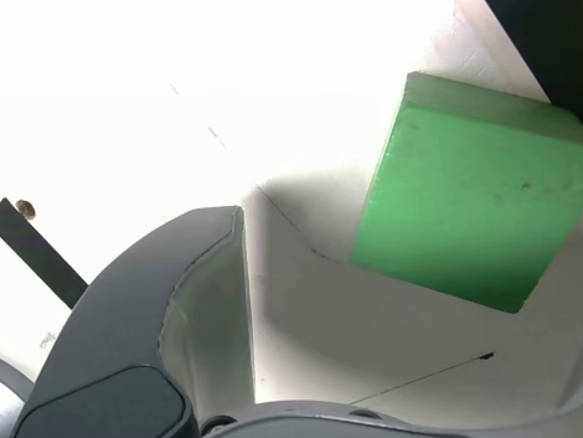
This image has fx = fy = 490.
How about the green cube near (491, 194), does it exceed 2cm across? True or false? True.
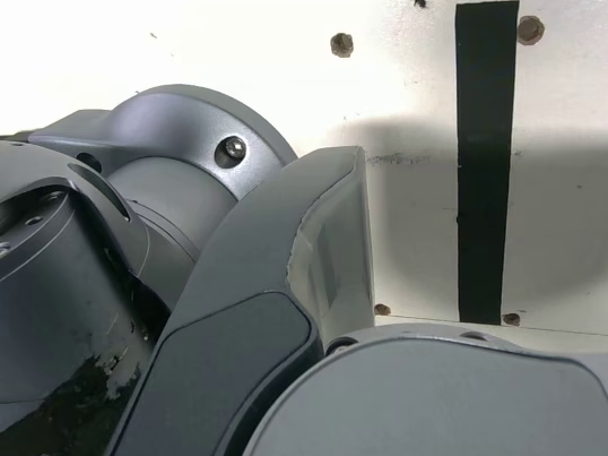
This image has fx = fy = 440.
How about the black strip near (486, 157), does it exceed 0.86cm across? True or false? True.
